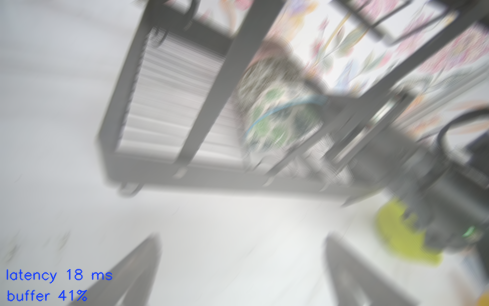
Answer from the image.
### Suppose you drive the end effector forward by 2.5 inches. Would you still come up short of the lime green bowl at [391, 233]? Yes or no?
Yes

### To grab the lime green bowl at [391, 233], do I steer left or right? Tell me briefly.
Easy: right.

